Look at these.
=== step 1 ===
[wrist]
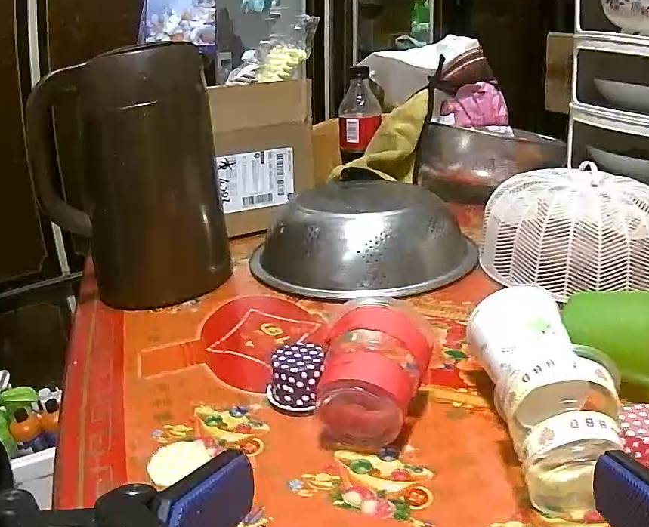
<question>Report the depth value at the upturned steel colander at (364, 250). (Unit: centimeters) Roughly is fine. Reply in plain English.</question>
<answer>From the viewpoint of this photo, the upturned steel colander at (364, 250) is 56cm away.</answer>
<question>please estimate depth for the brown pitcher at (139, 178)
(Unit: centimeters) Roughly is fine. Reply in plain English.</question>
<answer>The camera's distance to the brown pitcher at (139, 178) comes out to 53cm.</answer>
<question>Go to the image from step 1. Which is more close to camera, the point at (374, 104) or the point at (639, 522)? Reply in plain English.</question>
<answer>Of the point at (374, 104) and the point at (639, 522), the one in front from the camera's view is the point at (639, 522).</answer>
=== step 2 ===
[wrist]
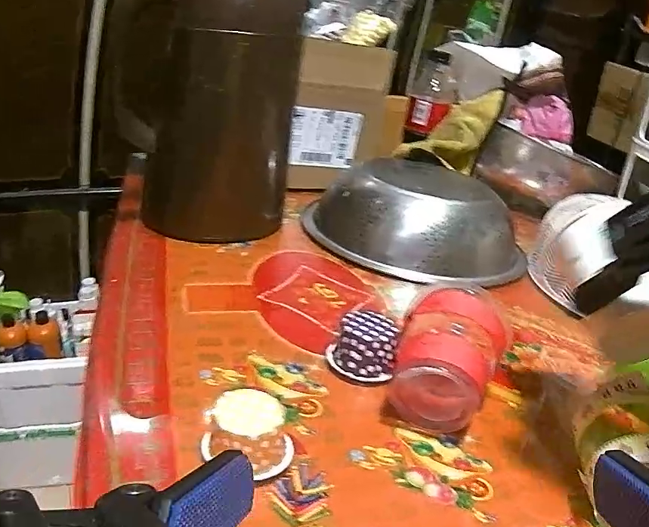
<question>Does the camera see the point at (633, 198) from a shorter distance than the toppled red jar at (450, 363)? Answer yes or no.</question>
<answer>no</answer>
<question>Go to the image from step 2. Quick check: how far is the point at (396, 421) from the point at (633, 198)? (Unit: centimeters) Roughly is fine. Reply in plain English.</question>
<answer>Measured point to point, the point at (396, 421) and the point at (633, 198) are 55cm apart.</answer>
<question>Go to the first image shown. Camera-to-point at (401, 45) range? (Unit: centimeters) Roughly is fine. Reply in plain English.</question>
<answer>The point at (401, 45) appears at a camera distance of 128cm.</answer>
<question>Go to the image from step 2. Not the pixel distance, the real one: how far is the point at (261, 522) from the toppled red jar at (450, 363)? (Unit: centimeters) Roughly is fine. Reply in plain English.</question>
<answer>Taking depth into account, the point at (261, 522) and the toppled red jar at (450, 363) are 13cm apart.</answer>
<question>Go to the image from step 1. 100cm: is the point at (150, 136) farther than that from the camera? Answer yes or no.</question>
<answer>no</answer>
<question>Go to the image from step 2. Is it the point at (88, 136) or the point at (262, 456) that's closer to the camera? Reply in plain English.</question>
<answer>Looking at the point at (88, 136) and the point at (262, 456), what sits nearer the lens is the point at (262, 456).</answer>
